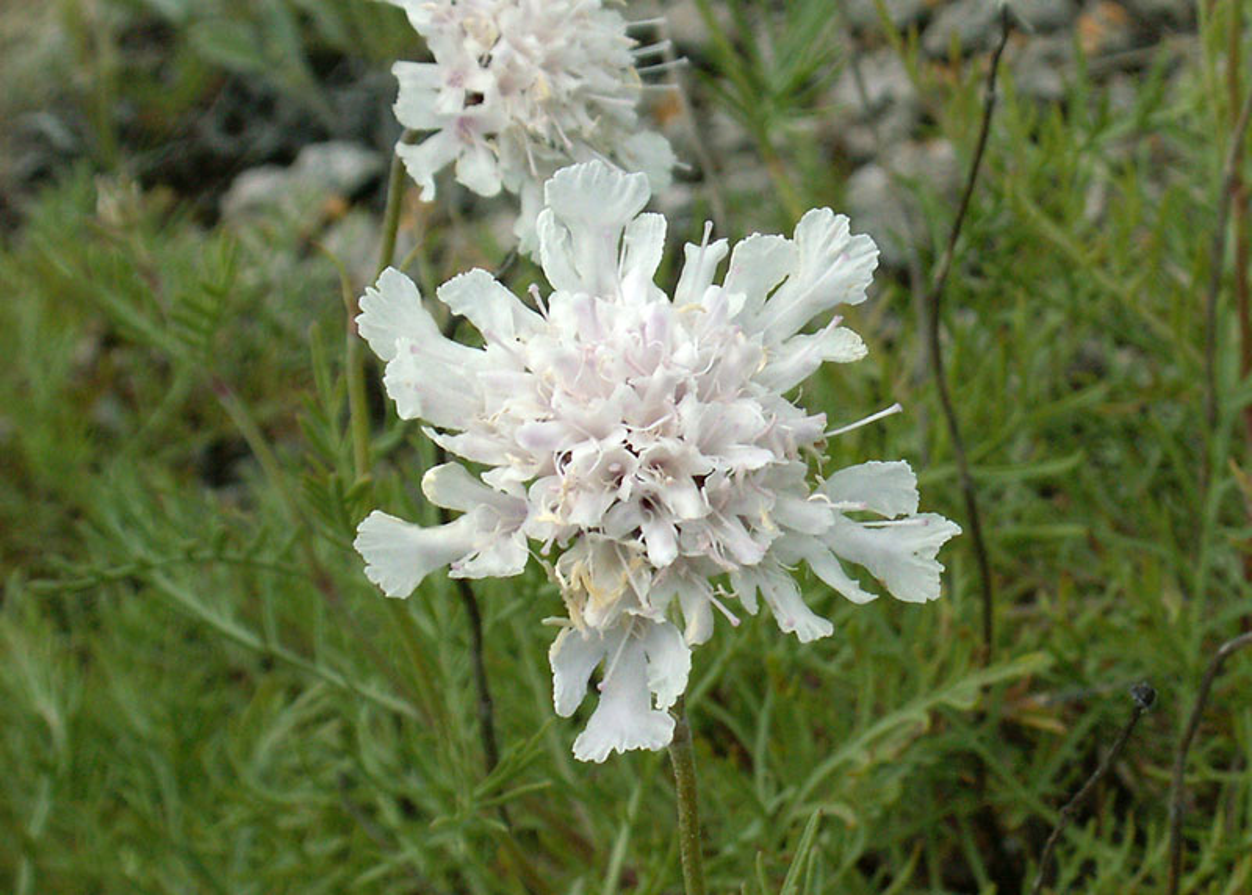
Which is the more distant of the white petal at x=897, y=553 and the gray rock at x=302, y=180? the gray rock
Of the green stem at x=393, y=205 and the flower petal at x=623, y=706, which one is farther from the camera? the green stem
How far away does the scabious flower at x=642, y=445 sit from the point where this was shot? 0.150 m
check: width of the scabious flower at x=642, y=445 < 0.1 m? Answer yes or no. yes
